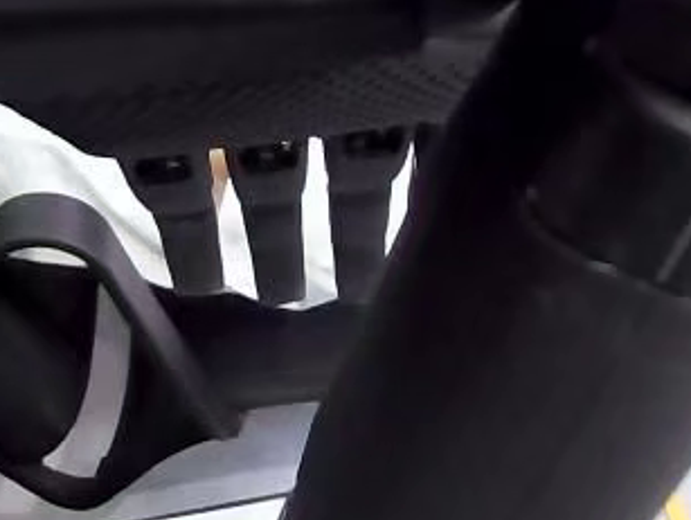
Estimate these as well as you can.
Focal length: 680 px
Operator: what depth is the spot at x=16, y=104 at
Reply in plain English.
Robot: It's 6.5 cm away.
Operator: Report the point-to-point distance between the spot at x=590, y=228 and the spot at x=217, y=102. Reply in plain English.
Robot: I'd say 4.3 cm.
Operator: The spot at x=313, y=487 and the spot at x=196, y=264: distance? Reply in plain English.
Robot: About 11.2 cm.
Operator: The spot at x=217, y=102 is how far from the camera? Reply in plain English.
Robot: It's roughly 7.3 cm from the lens.
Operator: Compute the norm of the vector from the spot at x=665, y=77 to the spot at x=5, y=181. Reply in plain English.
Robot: Estimated: 54.5 cm.
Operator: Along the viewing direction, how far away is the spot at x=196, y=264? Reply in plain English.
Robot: Approximately 16.8 cm.
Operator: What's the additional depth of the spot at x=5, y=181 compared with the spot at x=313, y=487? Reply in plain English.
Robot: 45.2 cm.
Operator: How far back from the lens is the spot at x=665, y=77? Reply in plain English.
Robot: It's about 4.6 cm away.
